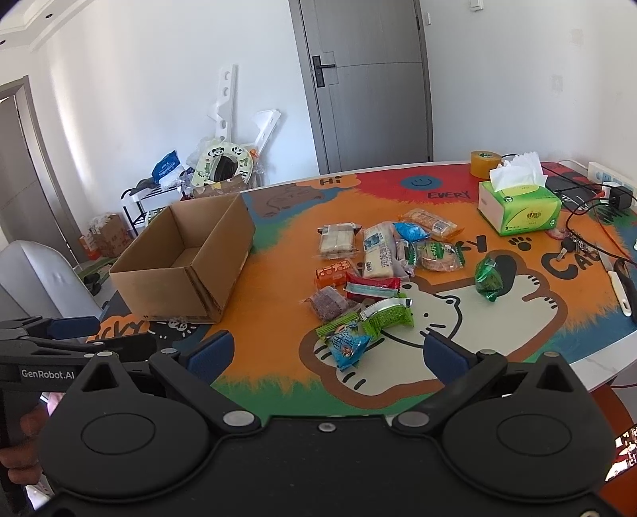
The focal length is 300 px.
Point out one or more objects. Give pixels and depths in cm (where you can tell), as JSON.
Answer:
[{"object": "power strip", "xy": [609, 179]}, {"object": "blue packet", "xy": [348, 347], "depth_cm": 29.0}, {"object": "green tissue box", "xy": [520, 206], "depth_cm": 38.9}]

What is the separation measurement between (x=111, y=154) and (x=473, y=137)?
2.635 metres

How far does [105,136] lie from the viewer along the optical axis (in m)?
1.783

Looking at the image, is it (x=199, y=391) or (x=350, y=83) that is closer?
(x=199, y=391)

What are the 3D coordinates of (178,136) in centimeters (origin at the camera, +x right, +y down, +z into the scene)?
(-110.8, -94.4, 187.0)

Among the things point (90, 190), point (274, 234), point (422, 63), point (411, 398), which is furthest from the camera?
point (90, 190)

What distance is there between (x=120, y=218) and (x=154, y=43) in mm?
1531

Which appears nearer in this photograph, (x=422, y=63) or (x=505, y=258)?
(x=505, y=258)

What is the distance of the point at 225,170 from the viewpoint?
1.795m

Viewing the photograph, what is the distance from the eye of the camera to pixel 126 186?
2071mm

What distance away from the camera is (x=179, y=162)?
1.991m

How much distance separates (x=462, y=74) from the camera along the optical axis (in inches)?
47.67

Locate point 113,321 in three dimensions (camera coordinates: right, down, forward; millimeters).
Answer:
(-363, 98, 403)

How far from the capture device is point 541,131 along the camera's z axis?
30.30 inches

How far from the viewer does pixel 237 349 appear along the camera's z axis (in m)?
0.333

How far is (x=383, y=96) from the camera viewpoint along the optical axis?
1785mm

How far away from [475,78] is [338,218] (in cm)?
120.7

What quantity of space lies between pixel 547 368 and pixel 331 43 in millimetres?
2096
